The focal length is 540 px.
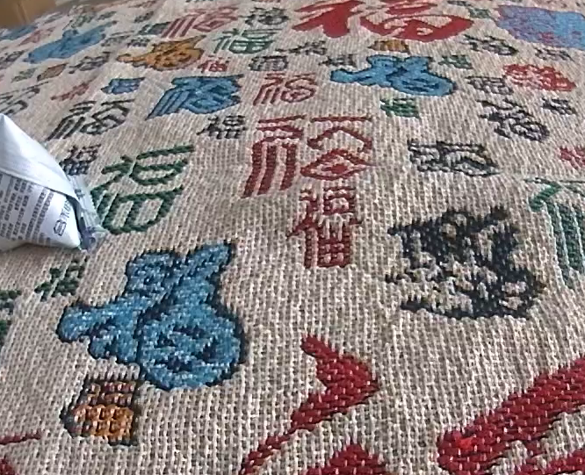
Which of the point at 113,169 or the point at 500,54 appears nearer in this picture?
the point at 113,169

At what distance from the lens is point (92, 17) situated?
0.438 metres

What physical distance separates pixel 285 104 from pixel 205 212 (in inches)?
3.36

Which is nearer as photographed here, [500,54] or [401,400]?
[401,400]

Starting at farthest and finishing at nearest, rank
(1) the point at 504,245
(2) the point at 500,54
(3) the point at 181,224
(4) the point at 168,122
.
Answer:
(2) the point at 500,54, (4) the point at 168,122, (3) the point at 181,224, (1) the point at 504,245

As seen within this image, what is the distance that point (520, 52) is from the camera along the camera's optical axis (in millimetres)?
294

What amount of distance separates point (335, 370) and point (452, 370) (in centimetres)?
3.0

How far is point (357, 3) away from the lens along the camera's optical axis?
372 mm

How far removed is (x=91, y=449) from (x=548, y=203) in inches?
6.30

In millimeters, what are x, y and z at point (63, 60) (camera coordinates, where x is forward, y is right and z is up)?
(358, -166, 136)

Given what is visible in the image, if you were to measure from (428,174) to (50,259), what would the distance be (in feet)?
0.449

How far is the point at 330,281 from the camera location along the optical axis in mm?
159

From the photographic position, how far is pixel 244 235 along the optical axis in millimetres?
176

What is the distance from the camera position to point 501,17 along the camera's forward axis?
34.8cm

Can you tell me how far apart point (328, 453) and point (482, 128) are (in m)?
0.161

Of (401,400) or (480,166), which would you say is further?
(480,166)

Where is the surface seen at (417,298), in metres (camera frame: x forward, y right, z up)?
(0.151, 0.036, -0.017)

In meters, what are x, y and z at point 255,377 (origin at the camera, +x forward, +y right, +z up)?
(0.134, -0.010, -0.035)

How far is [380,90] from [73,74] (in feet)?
0.663

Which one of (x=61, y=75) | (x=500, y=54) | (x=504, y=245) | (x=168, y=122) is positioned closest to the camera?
(x=504, y=245)

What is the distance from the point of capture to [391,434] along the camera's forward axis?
0.389 feet

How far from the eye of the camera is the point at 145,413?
5.13 inches

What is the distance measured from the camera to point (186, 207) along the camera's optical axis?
0.193 m
